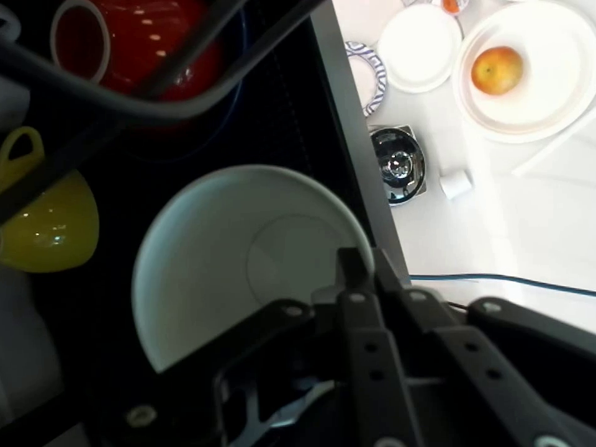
Q: Let me know the depth of the point at (591, 58). (Unit: cm) Use a full sentence.
A: From where the picture was taken, the point at (591, 58) is about 73.0 centimeters away.
Q: Under 11 centimeters from the camera, the point at (166, 285)? Reply YES or NO.
A: NO
Q: Is the point at (577, 172) nearer the camera than the point at (489, 334), or is it the reverse? Use a full sentence.
A: Of the point at (577, 172) and the point at (489, 334), the lower depth value goes to the point at (489, 334).
Q: Tell me the distance between the camera and the point at (415, 264). (Unit: cm) Use a full sentence.
A: The distance from the camera to the point at (415, 264) is 94.0 centimeters.
Q: Please tell me the depth of the point at (436, 326) as seen from the camera. (Unit: cm) Use a full sentence.
A: The camera is separated from the point at (436, 326) by 11.2 centimeters.
